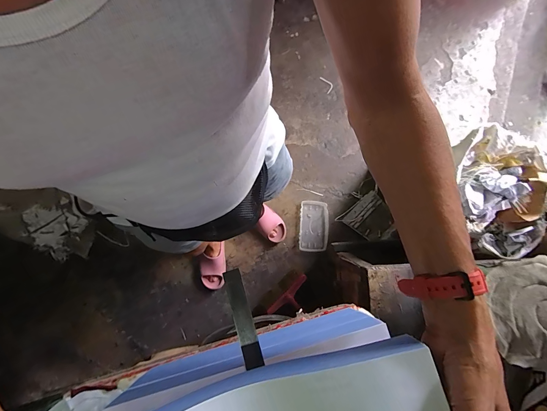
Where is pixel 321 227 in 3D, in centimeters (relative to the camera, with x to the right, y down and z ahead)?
(24.6, 11.0, 146.5)

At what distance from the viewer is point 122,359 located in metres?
1.364

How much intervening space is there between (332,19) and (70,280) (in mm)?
1691

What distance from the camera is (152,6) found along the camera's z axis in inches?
5.82

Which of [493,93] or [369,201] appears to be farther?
[493,93]

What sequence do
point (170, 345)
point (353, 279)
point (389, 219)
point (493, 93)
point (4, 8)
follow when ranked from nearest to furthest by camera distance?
point (4, 8) → point (353, 279) → point (170, 345) → point (389, 219) → point (493, 93)

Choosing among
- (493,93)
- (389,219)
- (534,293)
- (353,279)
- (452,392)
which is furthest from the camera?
(493,93)

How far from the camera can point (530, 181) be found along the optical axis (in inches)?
33.91

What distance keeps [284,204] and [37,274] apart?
127.5 cm

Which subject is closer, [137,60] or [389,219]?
[137,60]

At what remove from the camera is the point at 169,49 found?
0.170 meters

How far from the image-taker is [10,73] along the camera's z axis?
0.143 m

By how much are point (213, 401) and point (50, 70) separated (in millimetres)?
292

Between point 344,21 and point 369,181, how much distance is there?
140.3 cm

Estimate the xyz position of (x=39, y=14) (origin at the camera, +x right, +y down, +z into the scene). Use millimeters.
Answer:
(-107, -88, 131)

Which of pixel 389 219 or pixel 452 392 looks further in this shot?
pixel 389 219

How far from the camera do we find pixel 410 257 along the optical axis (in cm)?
29.8

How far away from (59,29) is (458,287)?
0.335 m

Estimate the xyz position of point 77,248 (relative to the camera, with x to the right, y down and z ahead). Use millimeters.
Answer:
(-951, 207, 1392)

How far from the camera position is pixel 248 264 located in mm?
1415

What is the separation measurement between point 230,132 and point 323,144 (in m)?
1.324

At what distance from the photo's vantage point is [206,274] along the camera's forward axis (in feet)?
4.416

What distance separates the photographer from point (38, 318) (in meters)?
1.366
